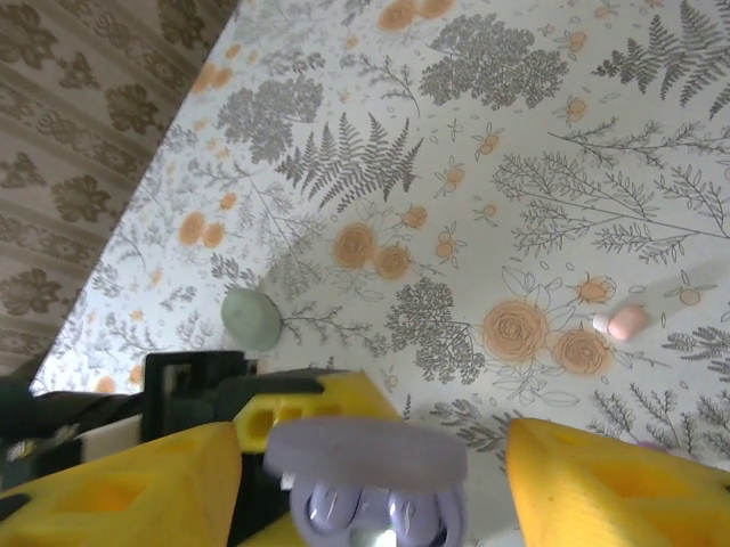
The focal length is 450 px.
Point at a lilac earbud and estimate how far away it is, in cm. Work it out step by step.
Location: (414, 512)
Edges: (390, 519), (439, 519)
Size in pixels = 439 - 390 = 49 px
True size ≈ 1.5 cm
Depth = focal length * true size / size in pixels = 450 * 1.5 / 49 = 13.8 cm
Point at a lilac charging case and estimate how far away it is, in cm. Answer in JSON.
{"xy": [376, 458], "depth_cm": 11.2}
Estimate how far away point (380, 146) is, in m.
0.39
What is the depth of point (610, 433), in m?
0.24
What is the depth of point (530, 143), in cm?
32.2
